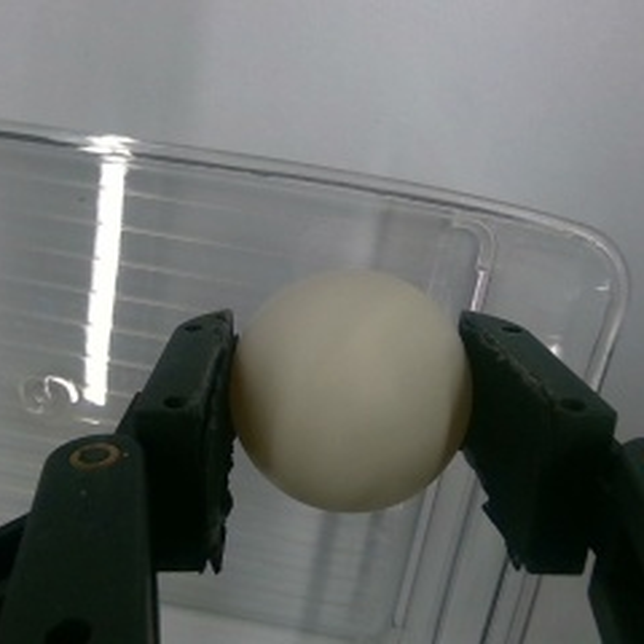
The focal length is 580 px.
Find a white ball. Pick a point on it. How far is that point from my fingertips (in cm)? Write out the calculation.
Where the fingertips would meet: at (348, 355), depth ≈ 11.2 cm
White ball: at (347, 363), depth ≈ 8.0 cm
Forward = object depth − fingertip depth = 8.0 − 11.2 = -3.2 cm
Right of the fingertips ≈ -0.3 cm
Down from the fingertips ≈ -0.1 cm
Straight-line distance = √(forward² + right² + down²) = √((-3.2)² + (-0.3)² + (-0.1)²) = 3.2 cm
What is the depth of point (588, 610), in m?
0.193
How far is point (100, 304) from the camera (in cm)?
17.7
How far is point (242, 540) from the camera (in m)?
0.195
